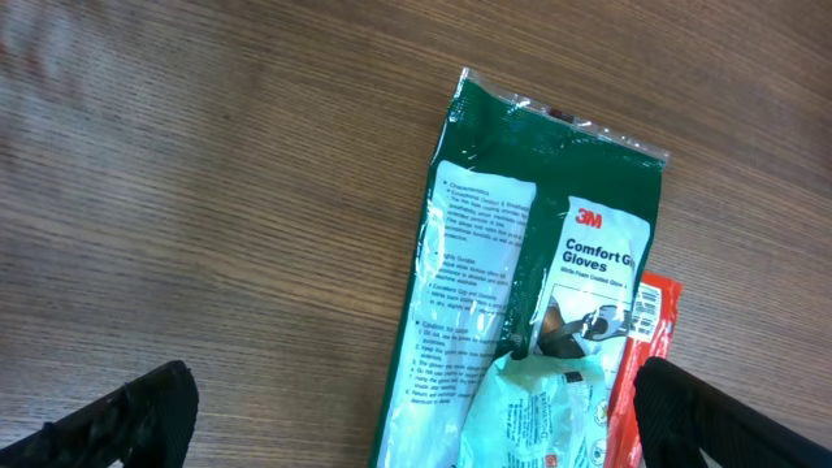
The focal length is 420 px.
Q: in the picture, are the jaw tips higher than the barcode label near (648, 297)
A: No
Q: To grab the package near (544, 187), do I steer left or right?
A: Right
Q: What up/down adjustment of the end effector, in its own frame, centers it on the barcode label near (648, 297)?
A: Down: 6.4 cm
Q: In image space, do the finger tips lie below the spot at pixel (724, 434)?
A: No
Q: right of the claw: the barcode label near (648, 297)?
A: Yes
